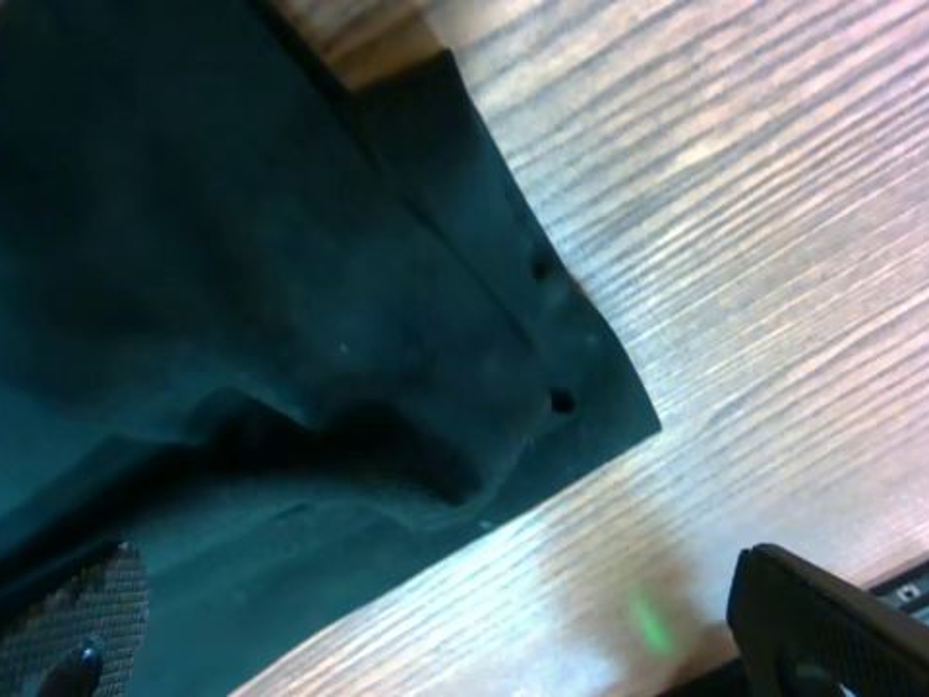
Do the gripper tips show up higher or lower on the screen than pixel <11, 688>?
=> Higher.
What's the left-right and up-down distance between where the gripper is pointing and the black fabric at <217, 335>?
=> Left: 5.3 cm / up: 1.1 cm.
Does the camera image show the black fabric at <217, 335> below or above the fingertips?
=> Above.
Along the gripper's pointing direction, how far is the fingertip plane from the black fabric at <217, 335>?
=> Roughly 6.6 cm.
